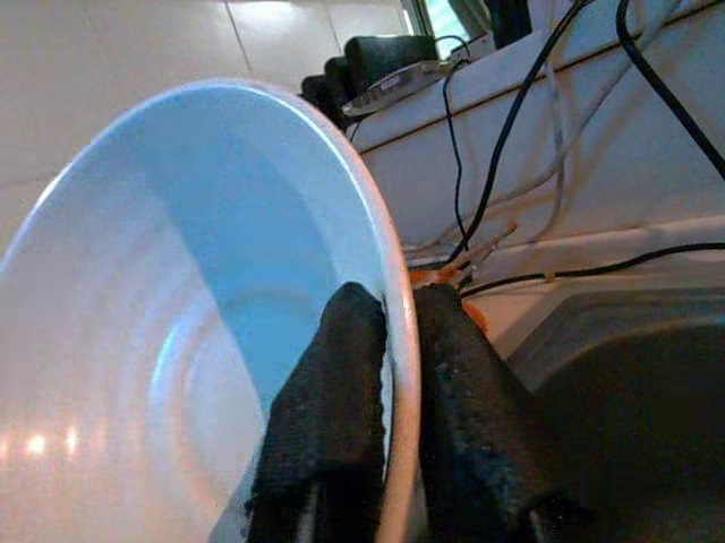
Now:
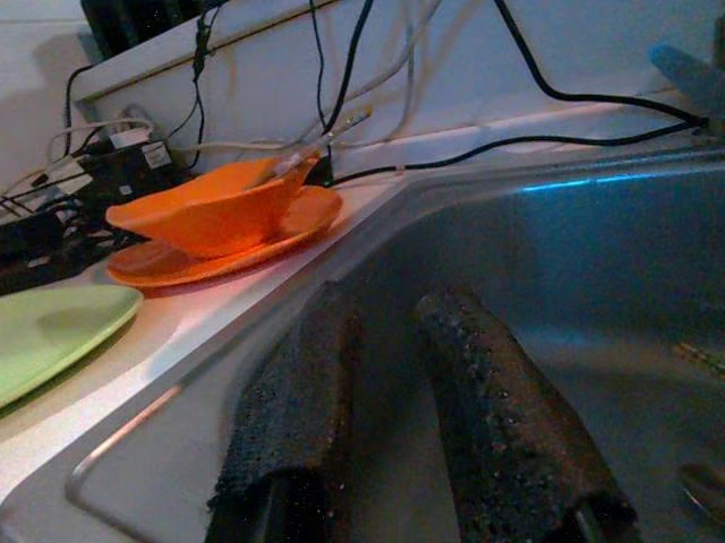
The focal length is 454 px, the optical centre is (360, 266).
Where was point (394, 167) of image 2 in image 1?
[543, 275]
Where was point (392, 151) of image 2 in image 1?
[540, 254]
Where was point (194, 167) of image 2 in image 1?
hidden
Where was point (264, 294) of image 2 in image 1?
hidden
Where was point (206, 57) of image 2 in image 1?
hidden
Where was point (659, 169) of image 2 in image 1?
out of view
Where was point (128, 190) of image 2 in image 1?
hidden
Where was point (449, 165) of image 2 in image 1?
[609, 274]
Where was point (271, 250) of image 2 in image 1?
hidden
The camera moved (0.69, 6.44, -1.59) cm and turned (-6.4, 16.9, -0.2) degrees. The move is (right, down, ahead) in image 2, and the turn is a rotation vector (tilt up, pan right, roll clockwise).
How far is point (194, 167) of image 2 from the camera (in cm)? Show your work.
In image 1: hidden, so can't triangulate
Depth by eye ~ 68.4 cm
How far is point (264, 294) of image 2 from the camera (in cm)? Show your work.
In image 1: hidden, so can't triangulate
Depth by eye ~ 30.7 cm
